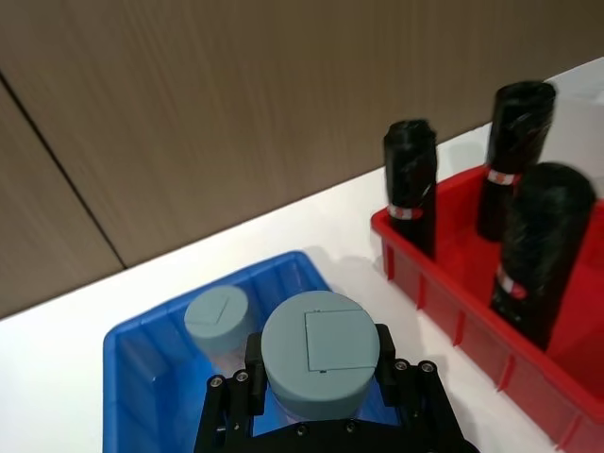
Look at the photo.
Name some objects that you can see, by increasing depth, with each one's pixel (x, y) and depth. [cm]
black bottle: [550, 209]; 18.8 cm
red plastic tray: [561, 388]; 20.2 cm
black bottle: [410, 146]; 28.0 cm
black bottle: [523, 111]; 29.0 cm
blue plastic tray: [155, 377]; 31.6 cm

